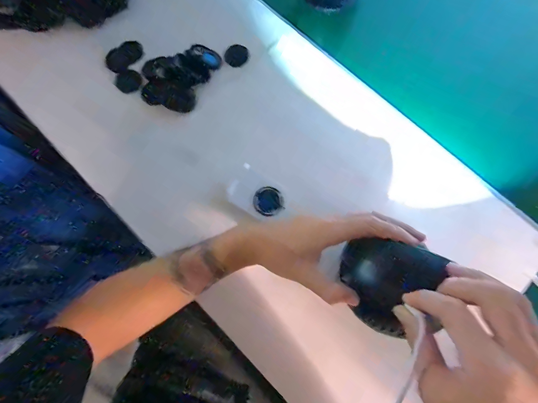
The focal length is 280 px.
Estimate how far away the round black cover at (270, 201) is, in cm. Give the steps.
Endpoints: (252, 201), (284, 201)
Physical span ≈ 4.1 cm
Apparent span = 284 - 252 = 32 px
Depth = focal length × physical span / apparent span = 280 × 4.1 / 32 = 35.9 cm
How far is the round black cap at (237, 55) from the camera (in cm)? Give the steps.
Endpoints: (223, 55), (249, 55)
Physical span ≈ 3.9 cm
Apparent span = 249 - 223 = 26 px
Depth = focal length × physical span / apparent span = 280 × 3.9 / 26 = 42.0 cm
